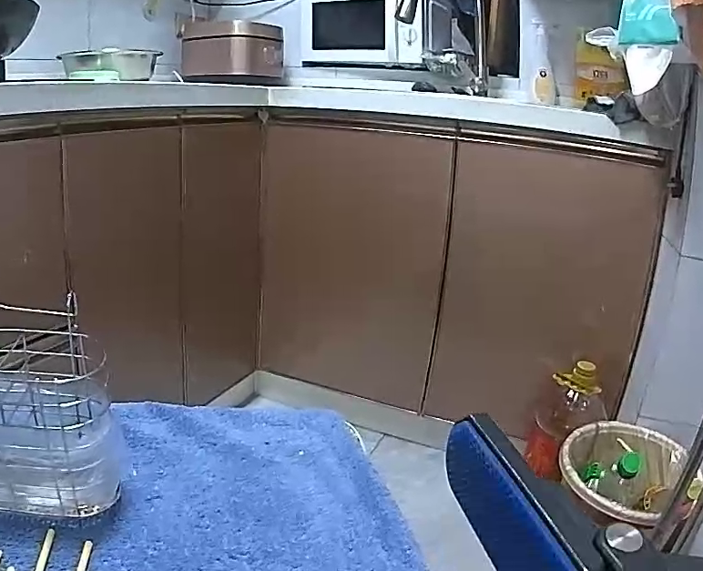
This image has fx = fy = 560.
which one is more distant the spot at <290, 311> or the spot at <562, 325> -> The spot at <290, 311>
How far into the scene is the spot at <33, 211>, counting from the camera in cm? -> Roughly 69.8 cm
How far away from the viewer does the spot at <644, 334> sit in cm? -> Roughly 103.8 cm
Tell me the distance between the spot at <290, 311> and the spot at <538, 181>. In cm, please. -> Roughly 66.4 cm
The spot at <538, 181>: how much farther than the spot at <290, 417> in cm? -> Roughly 49.9 cm
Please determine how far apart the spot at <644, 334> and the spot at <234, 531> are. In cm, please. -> Roughly 94.4 cm
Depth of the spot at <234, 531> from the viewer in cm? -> Roughly 40.3 cm
